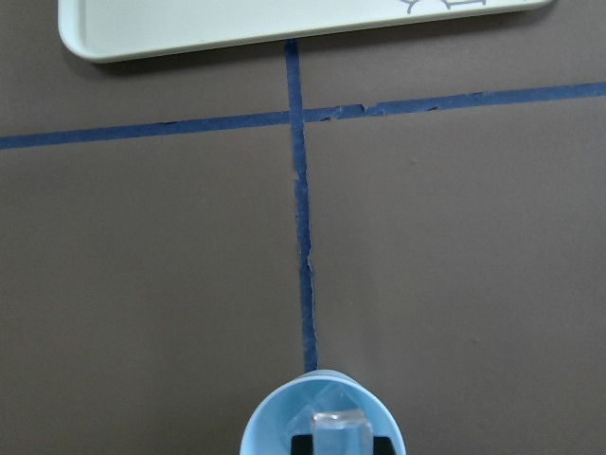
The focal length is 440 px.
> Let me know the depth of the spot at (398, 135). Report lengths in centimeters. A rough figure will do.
31 centimetres
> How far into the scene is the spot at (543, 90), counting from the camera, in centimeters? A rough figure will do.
31 centimetres
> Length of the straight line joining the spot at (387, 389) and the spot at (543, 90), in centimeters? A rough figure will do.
23 centimetres
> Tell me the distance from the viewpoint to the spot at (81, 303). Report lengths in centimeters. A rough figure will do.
31 centimetres
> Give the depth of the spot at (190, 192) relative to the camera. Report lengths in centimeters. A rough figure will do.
31 centimetres
